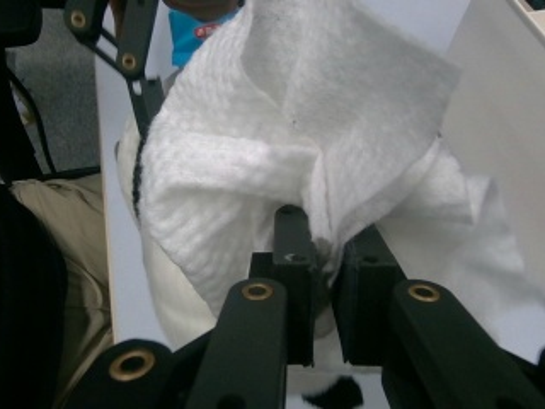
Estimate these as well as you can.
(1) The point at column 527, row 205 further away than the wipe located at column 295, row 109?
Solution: Yes
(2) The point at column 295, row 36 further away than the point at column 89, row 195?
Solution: No
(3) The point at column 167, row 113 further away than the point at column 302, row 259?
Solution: Yes
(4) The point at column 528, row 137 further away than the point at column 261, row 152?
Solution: Yes
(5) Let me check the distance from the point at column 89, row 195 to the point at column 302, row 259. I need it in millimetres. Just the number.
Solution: 434
